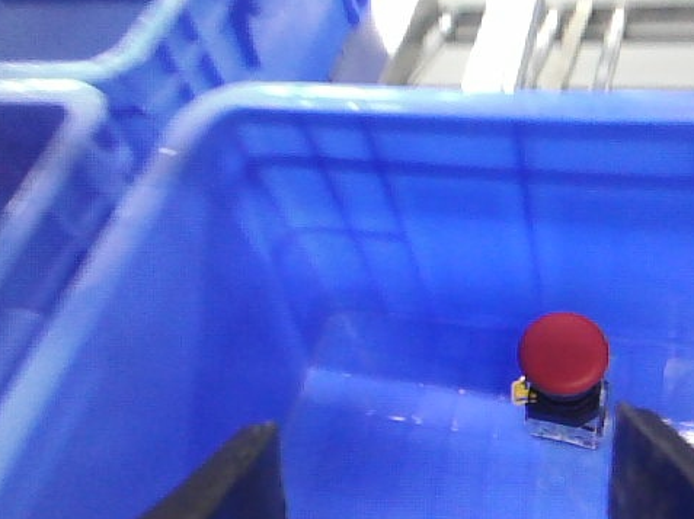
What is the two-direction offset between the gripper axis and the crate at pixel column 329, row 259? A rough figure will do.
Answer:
Left 2 in, down 2 in
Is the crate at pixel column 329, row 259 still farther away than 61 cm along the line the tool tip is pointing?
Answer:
No
